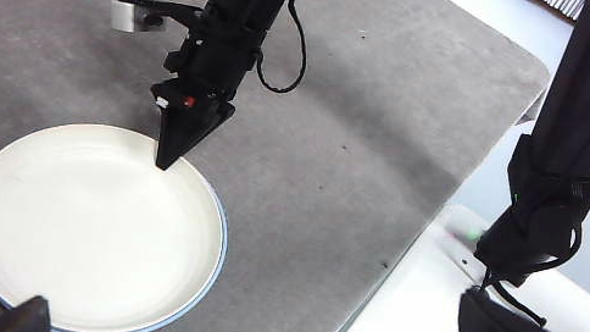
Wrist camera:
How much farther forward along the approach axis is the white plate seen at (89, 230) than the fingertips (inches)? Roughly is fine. 13 in.
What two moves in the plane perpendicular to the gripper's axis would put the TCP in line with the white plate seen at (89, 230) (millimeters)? Left by 145 mm, down by 140 mm.
